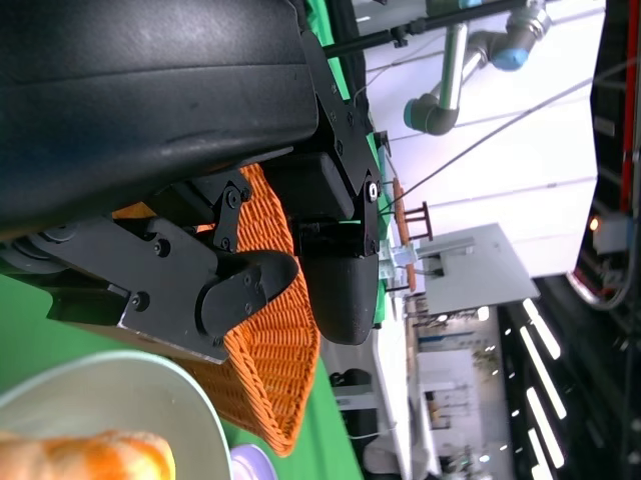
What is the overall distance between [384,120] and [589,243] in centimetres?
394.4

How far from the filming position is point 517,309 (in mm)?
5283

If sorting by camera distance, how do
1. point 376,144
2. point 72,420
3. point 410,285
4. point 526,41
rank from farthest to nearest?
point 376,144, point 526,41, point 410,285, point 72,420

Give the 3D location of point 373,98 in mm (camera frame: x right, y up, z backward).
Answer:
(225, 699, -1926)

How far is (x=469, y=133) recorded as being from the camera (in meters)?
1.989

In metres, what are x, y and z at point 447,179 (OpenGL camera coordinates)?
(0.625, 0.321, -2.051)

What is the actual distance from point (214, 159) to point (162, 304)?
0.033 metres

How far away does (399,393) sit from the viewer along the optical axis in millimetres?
1381

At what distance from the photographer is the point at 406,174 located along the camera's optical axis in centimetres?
215.2

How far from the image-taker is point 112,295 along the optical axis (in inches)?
2.96

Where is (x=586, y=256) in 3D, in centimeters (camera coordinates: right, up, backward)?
(317.0, -19.0, -476.4)

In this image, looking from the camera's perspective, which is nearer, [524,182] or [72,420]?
[72,420]

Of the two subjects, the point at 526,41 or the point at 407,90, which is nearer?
the point at 526,41

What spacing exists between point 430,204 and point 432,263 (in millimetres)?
618

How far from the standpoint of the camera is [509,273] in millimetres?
1387

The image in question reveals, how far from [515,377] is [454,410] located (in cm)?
92.4

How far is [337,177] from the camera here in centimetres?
12.0

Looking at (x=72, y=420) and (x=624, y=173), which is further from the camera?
(x=624, y=173)

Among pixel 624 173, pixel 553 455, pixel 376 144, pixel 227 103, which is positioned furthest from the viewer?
pixel 553 455

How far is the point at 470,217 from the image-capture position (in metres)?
2.127

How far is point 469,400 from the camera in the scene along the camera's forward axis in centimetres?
528.1

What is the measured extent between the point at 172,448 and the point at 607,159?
210.32 inches

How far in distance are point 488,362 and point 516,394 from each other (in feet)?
1.703
